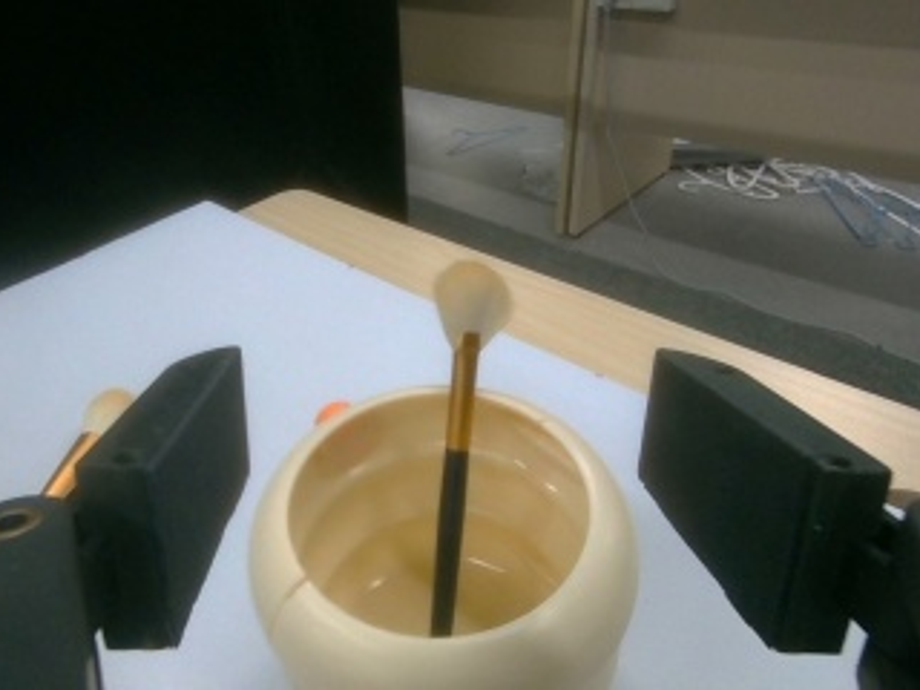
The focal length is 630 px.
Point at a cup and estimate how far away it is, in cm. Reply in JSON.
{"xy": [343, 527], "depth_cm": 20.8}
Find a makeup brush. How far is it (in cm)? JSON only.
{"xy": [470, 288], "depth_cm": 18.4}
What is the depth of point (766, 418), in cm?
7.7
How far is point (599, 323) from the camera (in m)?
0.416
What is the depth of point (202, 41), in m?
1.108
